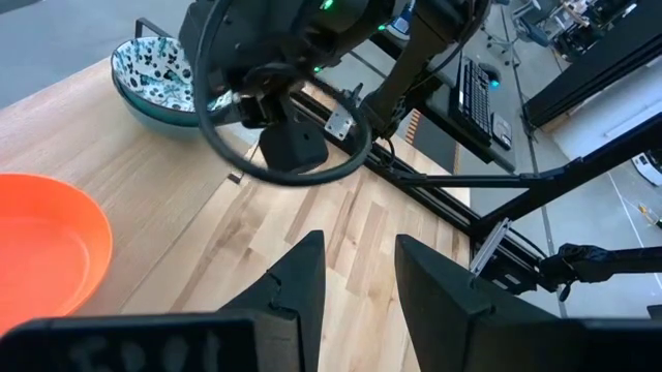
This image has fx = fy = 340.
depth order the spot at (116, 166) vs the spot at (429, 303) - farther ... The spot at (116, 166).
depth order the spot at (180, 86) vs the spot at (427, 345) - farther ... The spot at (180, 86).
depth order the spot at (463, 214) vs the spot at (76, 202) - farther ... The spot at (463, 214).
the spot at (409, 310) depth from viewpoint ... 9.1 cm.
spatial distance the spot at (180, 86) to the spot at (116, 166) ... 12.3 cm.
